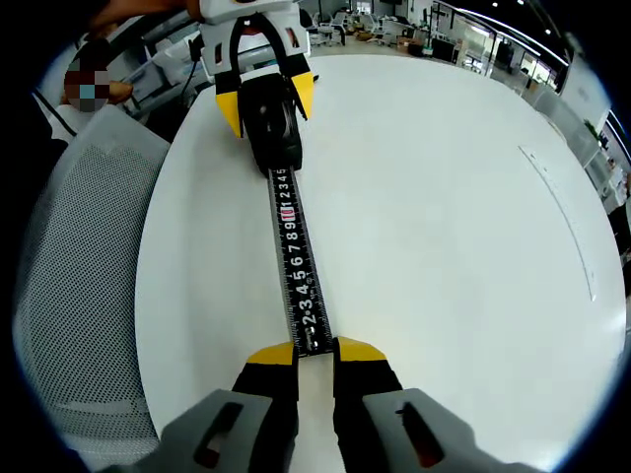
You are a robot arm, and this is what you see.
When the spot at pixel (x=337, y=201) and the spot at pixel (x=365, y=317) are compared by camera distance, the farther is the spot at pixel (x=337, y=201).
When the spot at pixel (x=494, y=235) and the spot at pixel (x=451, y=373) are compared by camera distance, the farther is the spot at pixel (x=494, y=235).
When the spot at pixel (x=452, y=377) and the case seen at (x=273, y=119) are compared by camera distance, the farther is the case seen at (x=273, y=119).
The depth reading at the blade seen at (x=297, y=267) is 12.9 cm.
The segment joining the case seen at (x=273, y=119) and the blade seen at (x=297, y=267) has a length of 11.7 cm.
